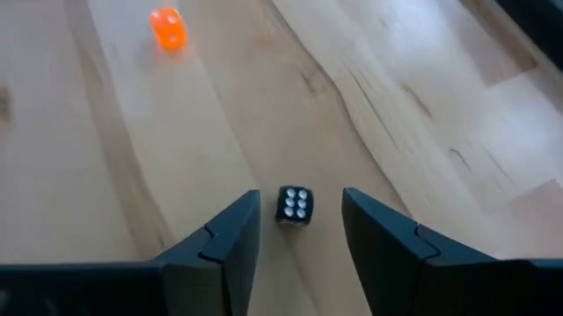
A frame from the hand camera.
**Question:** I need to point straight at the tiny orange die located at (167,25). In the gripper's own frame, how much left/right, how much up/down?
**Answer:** Move 6.6 cm left and 6.7 cm up.

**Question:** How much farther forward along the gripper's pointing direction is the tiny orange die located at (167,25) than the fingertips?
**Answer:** Something like 5.8 cm.

